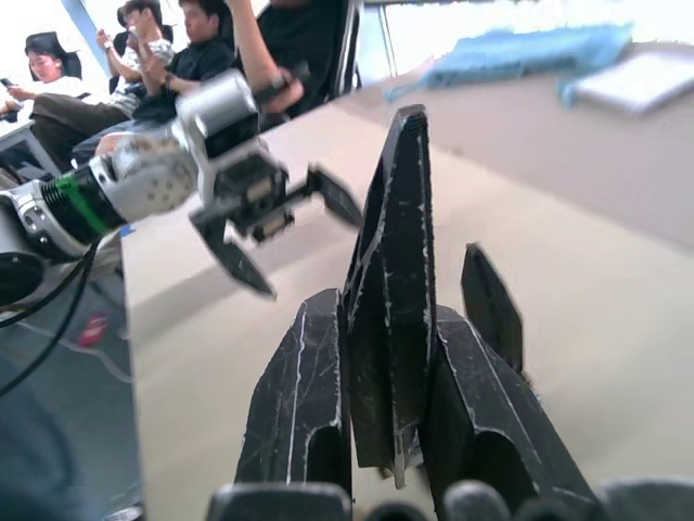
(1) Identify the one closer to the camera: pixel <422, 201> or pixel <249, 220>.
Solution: pixel <422, 201>
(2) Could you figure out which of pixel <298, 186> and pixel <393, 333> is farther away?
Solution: pixel <298, 186>
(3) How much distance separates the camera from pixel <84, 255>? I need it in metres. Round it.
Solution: around 0.37m
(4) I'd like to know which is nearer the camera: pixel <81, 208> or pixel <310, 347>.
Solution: pixel <310, 347>
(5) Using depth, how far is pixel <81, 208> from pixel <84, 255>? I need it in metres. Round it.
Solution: around 0.05m
